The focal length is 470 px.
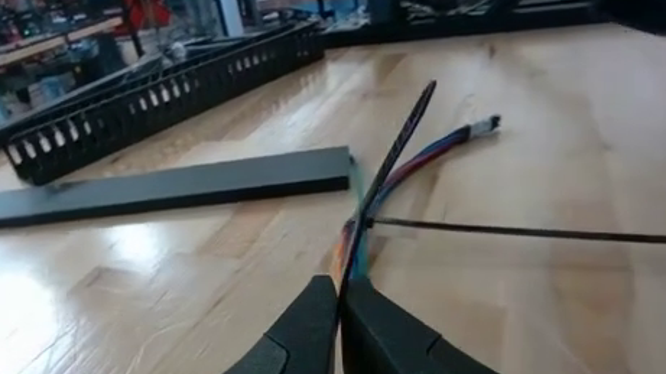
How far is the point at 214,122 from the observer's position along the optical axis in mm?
472

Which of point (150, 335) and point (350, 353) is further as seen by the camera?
point (150, 335)

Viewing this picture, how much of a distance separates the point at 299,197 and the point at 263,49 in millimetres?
318

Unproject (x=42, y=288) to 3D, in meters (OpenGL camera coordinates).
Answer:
(-0.165, -0.057, -0.246)

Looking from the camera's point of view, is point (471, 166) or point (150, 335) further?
point (471, 166)

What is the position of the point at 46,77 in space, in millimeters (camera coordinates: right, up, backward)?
(-2192, 845, -3437)

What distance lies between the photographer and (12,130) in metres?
0.52

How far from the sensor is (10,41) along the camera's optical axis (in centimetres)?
334.0

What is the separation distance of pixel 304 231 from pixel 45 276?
0.508 feet

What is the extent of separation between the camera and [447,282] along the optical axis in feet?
0.69

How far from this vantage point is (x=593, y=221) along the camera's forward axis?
0.24 meters

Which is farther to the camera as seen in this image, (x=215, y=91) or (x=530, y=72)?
(x=215, y=91)

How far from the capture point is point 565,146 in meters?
0.31

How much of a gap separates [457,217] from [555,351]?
9.7cm

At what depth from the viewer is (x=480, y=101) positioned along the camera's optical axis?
406mm

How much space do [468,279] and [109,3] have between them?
4425 millimetres

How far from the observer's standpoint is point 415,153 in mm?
335
